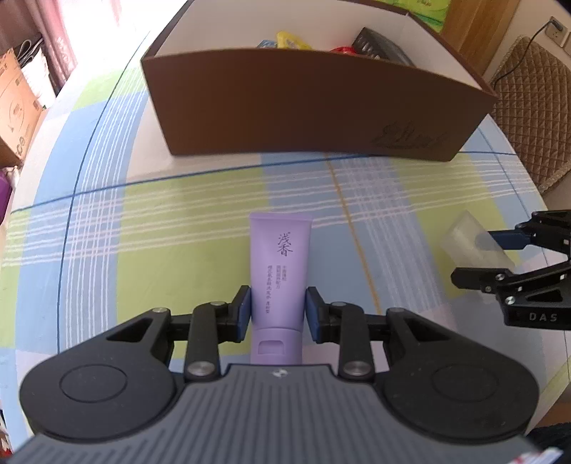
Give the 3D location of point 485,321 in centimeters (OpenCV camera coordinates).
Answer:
(21.0, 9.6, 20.0)

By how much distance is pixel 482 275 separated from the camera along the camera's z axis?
15.4cm

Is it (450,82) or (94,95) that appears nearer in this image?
(450,82)

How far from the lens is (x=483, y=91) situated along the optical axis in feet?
0.594

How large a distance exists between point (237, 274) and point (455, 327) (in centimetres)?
20.9

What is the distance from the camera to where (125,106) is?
300mm

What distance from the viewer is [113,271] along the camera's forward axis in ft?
0.675

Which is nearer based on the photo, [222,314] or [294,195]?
[222,314]

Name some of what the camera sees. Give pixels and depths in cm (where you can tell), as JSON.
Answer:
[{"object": "chair", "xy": [532, 118]}, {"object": "purple tube", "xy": [279, 264], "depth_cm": 15.3}, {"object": "brown cardboard box", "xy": [321, 107], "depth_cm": 21.7}]

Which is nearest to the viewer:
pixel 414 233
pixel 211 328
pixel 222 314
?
pixel 211 328

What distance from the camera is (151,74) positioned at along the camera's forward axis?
167 millimetres

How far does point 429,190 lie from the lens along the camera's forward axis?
270 millimetres

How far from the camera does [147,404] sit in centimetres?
4.4

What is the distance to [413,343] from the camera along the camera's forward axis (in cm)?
6.8

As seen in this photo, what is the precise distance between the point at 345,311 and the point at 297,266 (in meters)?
0.057

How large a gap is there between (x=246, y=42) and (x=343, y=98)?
0.863 ft

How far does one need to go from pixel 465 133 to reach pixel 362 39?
0.752 feet

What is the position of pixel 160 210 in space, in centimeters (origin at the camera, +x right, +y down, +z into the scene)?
(-11.5, -1.7, 23.6)
